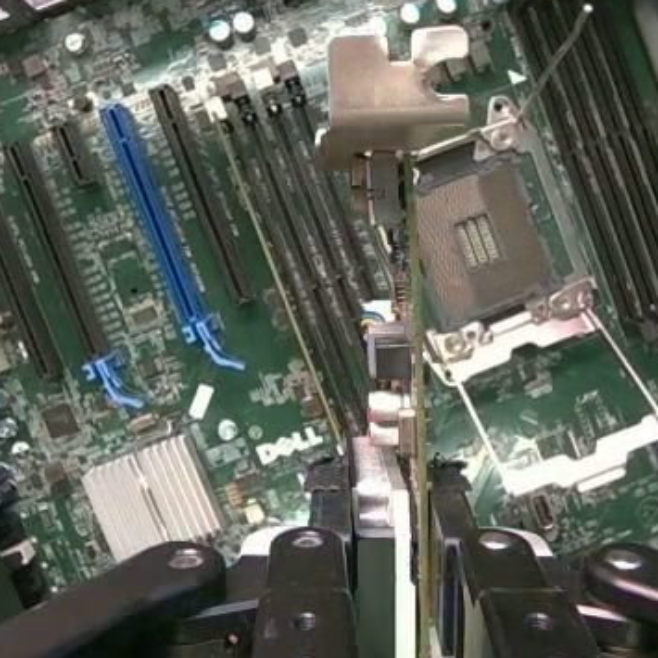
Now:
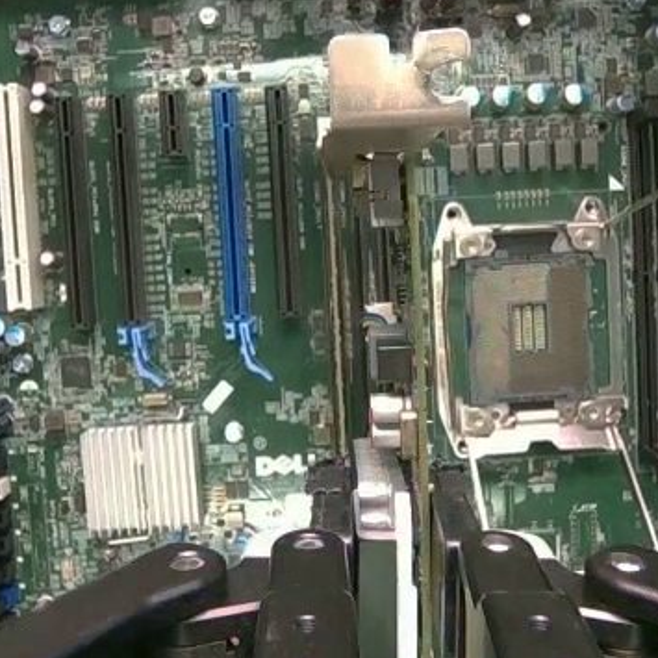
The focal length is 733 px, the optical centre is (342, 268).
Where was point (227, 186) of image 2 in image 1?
[143, 198]
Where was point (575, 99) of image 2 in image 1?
[449, 6]
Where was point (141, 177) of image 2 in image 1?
[61, 215]
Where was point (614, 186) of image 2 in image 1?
[516, 79]
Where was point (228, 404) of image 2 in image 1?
[214, 405]
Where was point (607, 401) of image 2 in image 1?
[575, 287]
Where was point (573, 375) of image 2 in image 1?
[535, 273]
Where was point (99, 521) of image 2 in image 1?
[126, 554]
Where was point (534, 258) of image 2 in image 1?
[461, 172]
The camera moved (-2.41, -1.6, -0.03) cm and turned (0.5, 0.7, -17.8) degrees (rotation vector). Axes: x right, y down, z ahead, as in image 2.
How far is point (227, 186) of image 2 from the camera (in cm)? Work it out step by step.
In image 1: (143, 198)
Lens distortion: small
With the camera's turn undone = (143, 198) rotated by (-0.5, -0.7, 17.8) degrees = (164, 145)
Parallax in x = 164 - 227 = -63 px
Pixels from centre = 164 - 342 = -178 px
Depth = (focal length × move right - pixels from centre × move ahead) / parallax = (733 × (-2.41) - (-178) × (-0.03)) / (-63) = (-1766.53 - 5.34) / (-63) = -1771.87 / (-63) = 28.1 cm
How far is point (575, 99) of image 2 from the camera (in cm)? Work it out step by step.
In image 1: (449, 6)
Lens distortion: small
With the camera's turn undone = (449, 6) rotated by (-0.5, -0.7, 17.8) degrees = (513, 57)
Parallax in x = 513 - 575 = -62 px
Pixels from centre = 513 - 342 = 171 px
Depth = (focal length × move right - pixels from centre × move ahead) / parallax = (733 × (-2.41) - 171 × (-0.03)) / (-62) = (-1766.53 - (-5.13)) / (-62) = -1761.4 / (-62) = 28.4 cm
